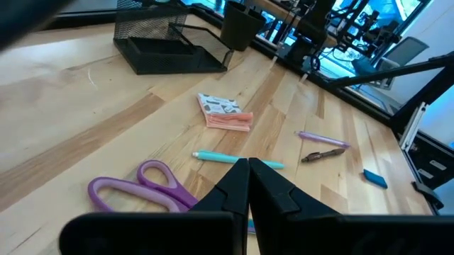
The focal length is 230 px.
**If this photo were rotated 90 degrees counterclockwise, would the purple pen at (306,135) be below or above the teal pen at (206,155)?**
above

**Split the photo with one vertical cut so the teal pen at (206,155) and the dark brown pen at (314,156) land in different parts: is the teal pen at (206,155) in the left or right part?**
left

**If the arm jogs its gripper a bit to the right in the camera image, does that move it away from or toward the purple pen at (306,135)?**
toward

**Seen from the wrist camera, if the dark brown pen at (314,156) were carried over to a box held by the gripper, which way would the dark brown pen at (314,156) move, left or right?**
left

